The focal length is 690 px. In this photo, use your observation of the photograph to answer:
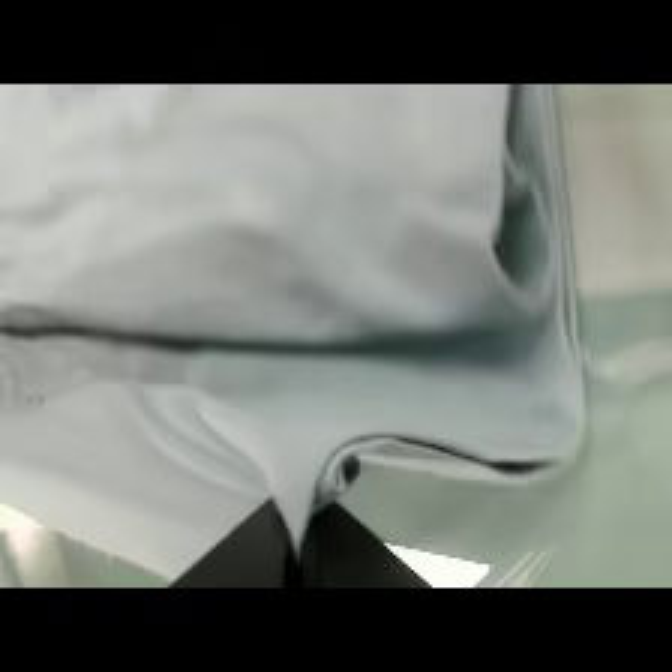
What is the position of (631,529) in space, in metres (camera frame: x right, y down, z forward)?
(0.103, 0.048, 0.210)

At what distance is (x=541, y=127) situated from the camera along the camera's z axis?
0.19 metres

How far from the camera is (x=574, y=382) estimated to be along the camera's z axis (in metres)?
0.21

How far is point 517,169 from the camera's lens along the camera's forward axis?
7.78 inches

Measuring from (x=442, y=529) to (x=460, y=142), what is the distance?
5.43 inches

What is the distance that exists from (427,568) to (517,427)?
74mm

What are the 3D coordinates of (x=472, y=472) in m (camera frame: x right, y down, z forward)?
(0.063, 0.035, 0.241)

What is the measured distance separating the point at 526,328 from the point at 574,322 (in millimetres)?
16

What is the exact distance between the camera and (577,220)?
19.0cm

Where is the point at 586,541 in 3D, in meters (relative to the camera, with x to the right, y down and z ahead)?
(0.095, 0.054, 0.222)

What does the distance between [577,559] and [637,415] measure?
57mm

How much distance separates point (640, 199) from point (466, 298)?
0.06 m

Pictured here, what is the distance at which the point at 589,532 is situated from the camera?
220 mm

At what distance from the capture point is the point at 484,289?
218 mm

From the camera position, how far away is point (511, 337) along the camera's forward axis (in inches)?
8.64

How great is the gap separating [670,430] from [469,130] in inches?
4.06

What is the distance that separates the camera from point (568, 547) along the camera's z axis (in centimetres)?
22.7

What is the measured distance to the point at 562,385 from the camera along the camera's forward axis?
21.2 centimetres
